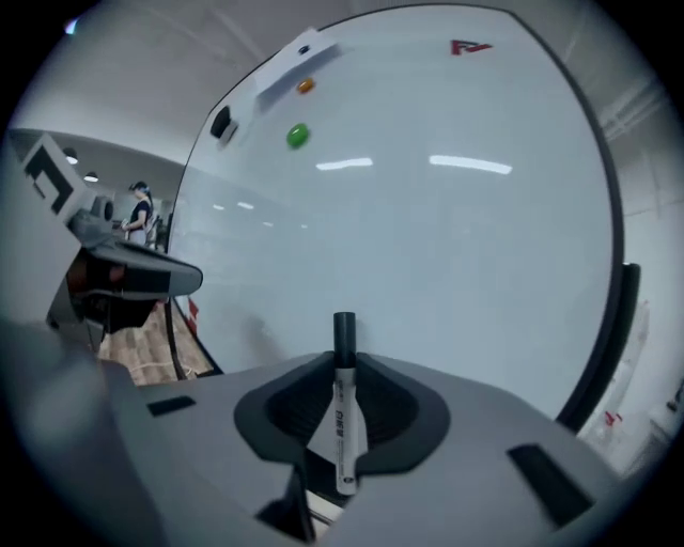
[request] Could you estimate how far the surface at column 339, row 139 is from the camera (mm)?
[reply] 136
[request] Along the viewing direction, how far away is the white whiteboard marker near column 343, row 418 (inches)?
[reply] 4
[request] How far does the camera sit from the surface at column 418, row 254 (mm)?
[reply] 108
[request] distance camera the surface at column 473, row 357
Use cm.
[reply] 9
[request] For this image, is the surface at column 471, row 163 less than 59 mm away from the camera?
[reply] No
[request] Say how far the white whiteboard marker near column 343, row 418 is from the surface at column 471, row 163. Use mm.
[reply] 210
